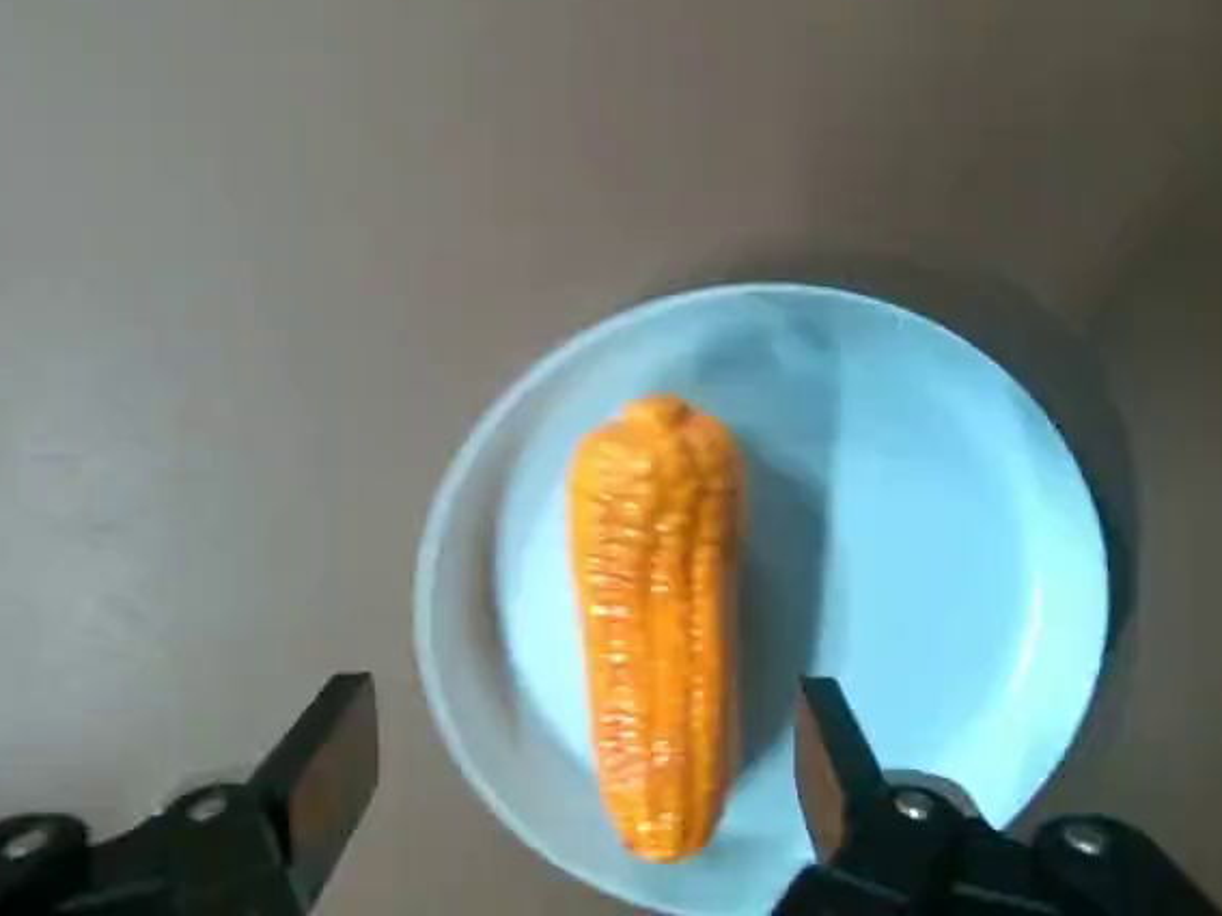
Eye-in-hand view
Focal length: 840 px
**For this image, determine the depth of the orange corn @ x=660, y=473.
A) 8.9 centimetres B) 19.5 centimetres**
B)

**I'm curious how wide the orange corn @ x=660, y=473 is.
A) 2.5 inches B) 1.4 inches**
B)

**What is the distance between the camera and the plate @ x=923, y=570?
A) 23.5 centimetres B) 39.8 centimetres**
A)

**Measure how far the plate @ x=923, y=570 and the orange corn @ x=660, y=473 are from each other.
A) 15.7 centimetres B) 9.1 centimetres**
B)

